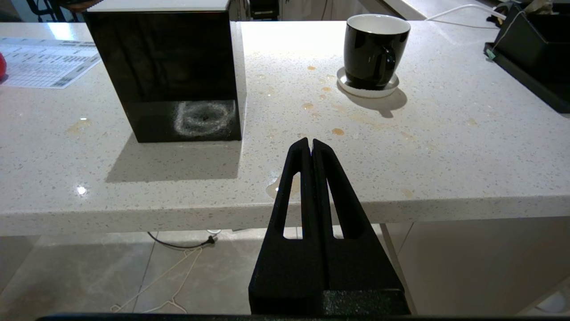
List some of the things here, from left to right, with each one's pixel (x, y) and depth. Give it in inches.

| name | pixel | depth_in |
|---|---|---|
| black box | [175, 69] | 12.2 |
| white saucer | [343, 81] | 19.4 |
| black mug | [375, 44] | 16.2 |
| black tray | [557, 95] | 17.3 |

